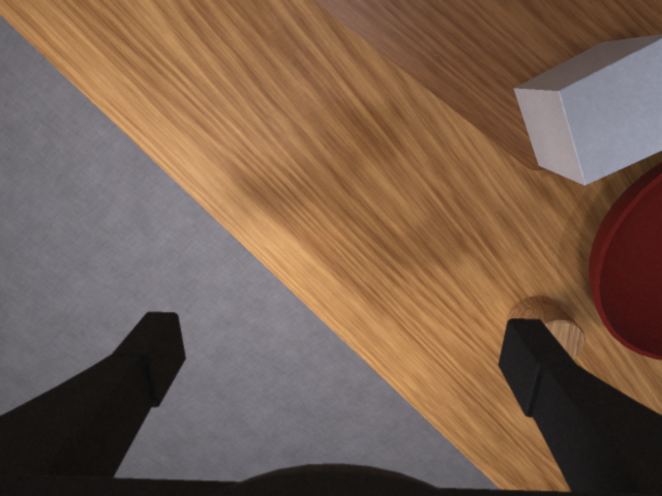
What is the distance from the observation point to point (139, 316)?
1049 mm

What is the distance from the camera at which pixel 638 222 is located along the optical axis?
25.6cm

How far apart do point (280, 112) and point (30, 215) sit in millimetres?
982

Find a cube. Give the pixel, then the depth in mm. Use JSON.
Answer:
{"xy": [597, 110], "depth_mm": 185}

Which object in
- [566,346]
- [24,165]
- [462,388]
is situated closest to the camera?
[566,346]

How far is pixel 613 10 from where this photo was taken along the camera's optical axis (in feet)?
0.695

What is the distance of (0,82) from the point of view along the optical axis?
822 millimetres

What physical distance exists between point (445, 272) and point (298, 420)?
41.69 inches

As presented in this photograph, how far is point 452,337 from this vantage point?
298mm

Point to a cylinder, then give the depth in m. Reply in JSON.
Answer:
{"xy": [552, 320], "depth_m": 0.254}

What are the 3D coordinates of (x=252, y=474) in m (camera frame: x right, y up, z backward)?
(-0.255, -0.741, -1.288)

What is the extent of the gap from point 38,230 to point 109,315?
0.878ft

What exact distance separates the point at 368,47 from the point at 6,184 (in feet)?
3.385

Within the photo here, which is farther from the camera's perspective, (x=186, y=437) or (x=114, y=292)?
(x=186, y=437)

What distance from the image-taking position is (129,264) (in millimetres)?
987

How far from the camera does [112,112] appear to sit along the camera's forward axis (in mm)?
236

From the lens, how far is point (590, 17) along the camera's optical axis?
21.3 cm

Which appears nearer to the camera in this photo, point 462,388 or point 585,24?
point 585,24

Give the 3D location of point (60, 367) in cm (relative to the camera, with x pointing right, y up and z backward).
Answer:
(-76.7, -33.9, -111.9)
